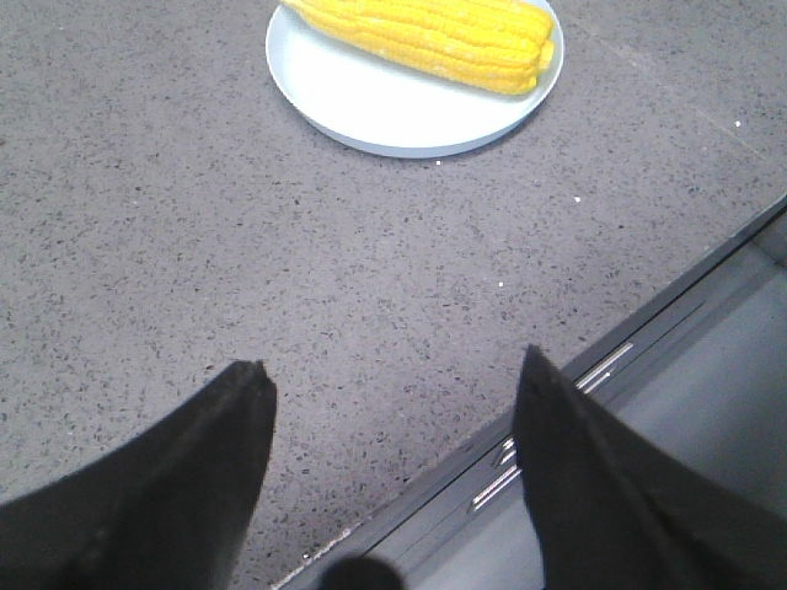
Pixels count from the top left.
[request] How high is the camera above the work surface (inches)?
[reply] The camera is at 10.5 inches.
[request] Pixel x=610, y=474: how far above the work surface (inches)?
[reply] Its height is 7.1 inches.
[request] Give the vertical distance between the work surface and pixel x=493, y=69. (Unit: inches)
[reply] It's 1.1 inches up.
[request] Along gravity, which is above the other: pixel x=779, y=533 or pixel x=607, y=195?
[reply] It's pixel x=779, y=533.
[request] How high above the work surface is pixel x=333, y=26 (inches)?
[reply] Its height is 1.1 inches.
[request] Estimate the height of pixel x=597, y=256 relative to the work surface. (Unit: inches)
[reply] It's 0.0 inches up.
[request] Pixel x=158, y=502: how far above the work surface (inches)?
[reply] Its height is 7.4 inches.
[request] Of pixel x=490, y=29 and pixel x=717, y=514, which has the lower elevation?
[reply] It's pixel x=490, y=29.
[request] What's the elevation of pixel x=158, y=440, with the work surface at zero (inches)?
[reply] Its height is 7.2 inches.
